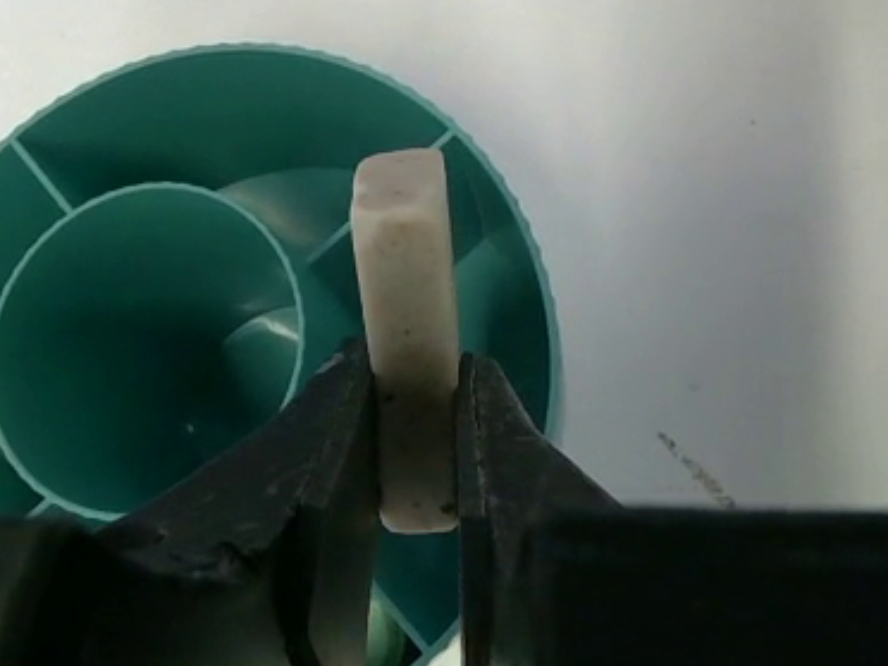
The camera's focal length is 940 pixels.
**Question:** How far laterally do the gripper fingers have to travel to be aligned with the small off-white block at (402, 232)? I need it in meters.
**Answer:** Left by 0.001 m.

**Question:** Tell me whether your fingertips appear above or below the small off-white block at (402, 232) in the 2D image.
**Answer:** Below.

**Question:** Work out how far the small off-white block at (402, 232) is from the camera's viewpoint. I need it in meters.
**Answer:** Approx. 0.119 m.

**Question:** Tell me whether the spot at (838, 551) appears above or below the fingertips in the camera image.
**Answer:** Below.

